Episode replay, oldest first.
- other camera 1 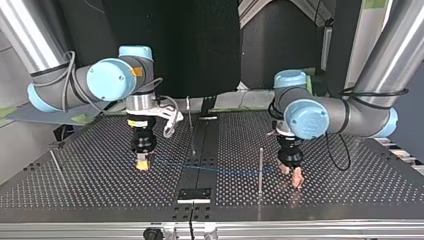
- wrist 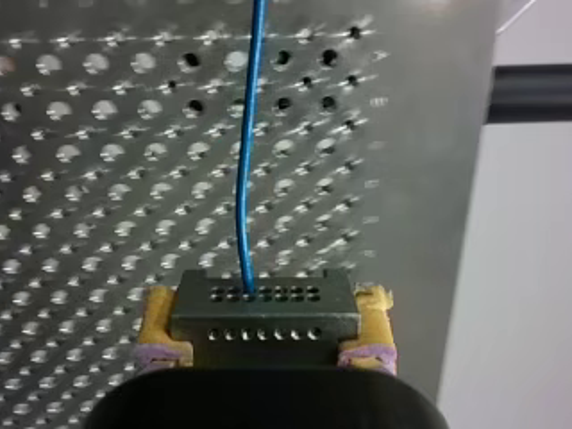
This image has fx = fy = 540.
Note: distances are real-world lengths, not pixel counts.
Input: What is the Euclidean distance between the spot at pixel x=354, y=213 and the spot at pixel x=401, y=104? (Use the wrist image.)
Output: about 5.7 cm
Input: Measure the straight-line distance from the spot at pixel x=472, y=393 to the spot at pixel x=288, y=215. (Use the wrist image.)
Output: about 20.9 cm
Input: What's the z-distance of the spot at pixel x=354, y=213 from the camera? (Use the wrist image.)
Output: about 27.0 cm
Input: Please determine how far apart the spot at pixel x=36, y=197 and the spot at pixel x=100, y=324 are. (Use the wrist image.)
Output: about 8.0 cm
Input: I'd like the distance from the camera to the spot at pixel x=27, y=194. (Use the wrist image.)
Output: about 25.3 cm
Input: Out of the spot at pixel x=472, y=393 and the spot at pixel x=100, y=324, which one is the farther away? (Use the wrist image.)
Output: the spot at pixel x=472, y=393
